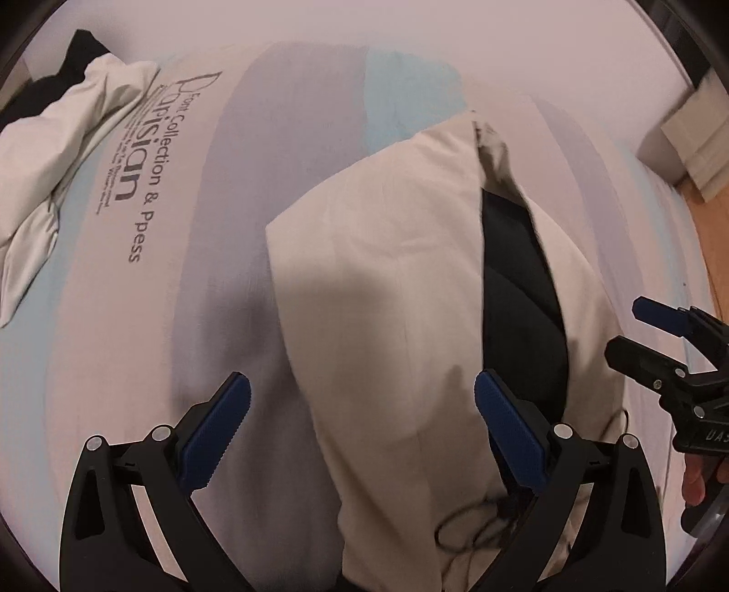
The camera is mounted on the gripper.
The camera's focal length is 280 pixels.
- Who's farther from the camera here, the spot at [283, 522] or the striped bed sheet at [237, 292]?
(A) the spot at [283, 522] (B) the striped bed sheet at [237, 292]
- B
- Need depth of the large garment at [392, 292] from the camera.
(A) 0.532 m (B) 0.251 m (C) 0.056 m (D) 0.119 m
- D
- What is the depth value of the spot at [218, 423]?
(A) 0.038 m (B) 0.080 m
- B
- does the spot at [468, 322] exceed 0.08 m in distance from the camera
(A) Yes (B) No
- A
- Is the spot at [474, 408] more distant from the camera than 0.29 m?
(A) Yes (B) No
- B
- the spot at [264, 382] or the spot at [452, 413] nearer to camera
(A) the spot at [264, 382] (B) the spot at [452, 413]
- B
